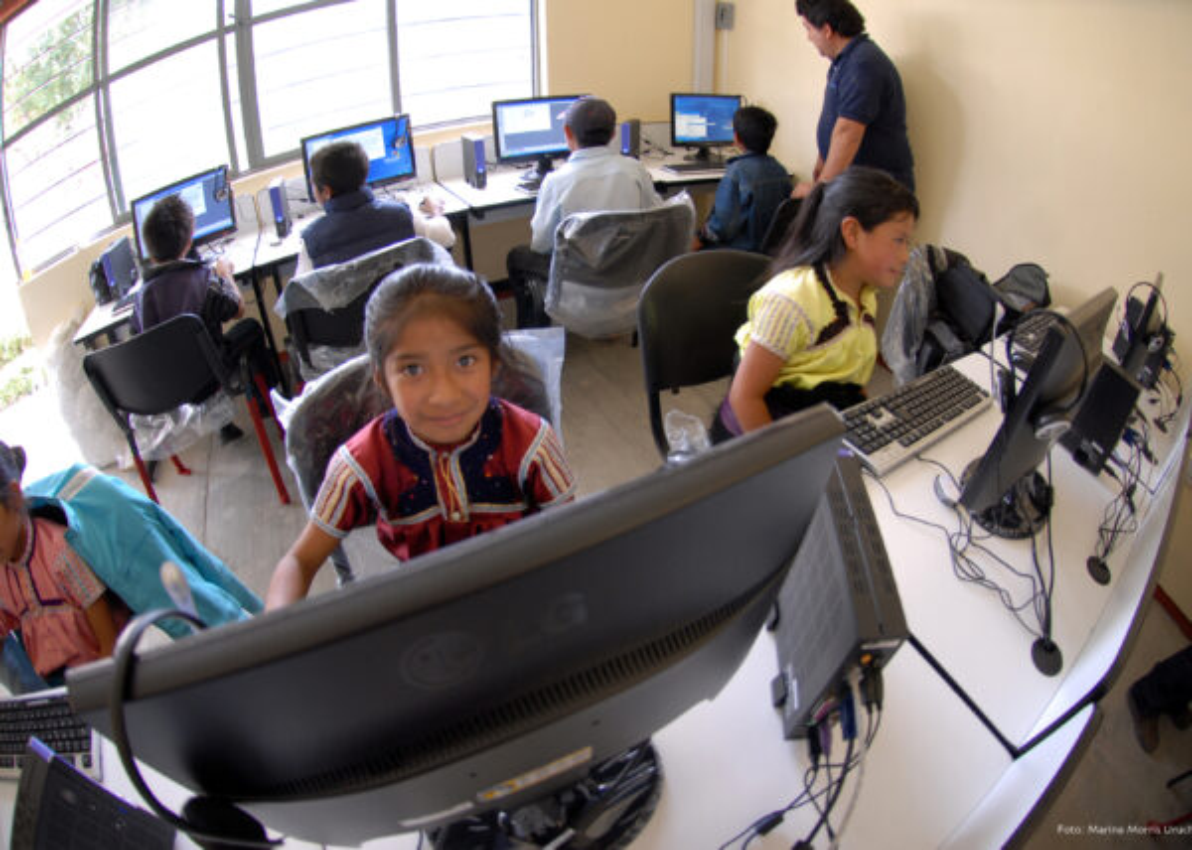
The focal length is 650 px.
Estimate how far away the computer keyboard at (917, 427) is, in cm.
146.9
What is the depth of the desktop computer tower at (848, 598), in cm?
79.6
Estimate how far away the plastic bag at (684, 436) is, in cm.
188.4
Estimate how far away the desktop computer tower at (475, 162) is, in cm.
353.7
